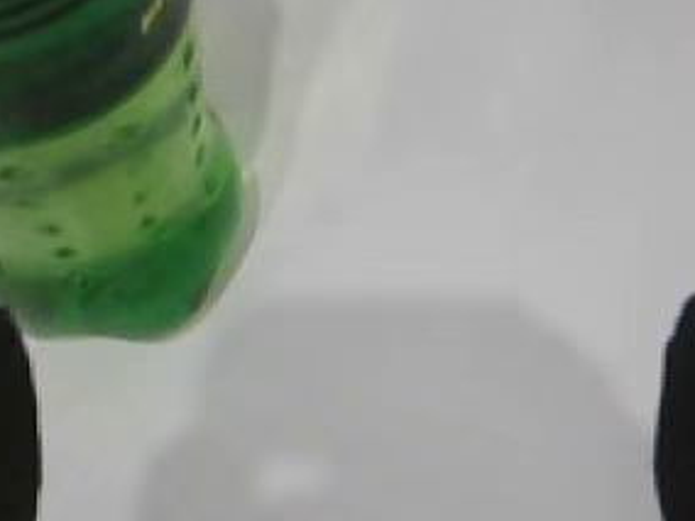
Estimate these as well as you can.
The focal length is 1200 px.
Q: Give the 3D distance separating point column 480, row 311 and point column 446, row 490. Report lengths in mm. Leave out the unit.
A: 40
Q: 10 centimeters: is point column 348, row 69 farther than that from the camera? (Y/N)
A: Y
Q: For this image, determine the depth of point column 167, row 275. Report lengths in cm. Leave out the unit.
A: 24.1
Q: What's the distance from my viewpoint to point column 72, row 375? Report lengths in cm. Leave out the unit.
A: 26.3
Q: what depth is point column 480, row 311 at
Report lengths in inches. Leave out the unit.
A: 10.4
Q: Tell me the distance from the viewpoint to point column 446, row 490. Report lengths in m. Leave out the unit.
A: 0.249
